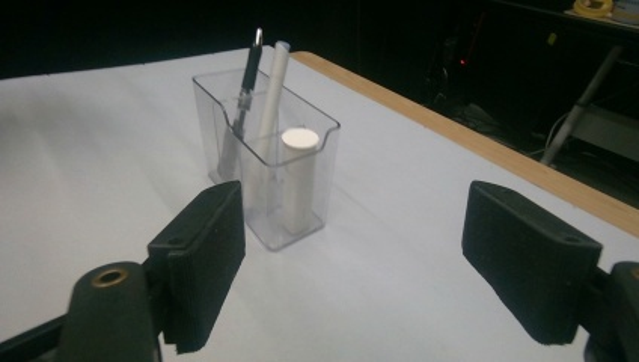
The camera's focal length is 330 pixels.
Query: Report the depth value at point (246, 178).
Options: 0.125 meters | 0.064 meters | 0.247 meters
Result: 0.247 meters
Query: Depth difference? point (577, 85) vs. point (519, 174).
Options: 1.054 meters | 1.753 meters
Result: 1.054 meters
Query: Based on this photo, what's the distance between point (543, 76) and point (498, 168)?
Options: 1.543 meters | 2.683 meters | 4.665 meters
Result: 1.543 meters
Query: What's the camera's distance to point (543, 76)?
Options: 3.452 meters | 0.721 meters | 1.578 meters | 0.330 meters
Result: 1.578 meters
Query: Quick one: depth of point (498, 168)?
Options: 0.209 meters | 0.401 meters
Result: 0.401 meters
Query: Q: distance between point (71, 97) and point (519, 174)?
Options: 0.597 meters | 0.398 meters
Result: 0.597 meters
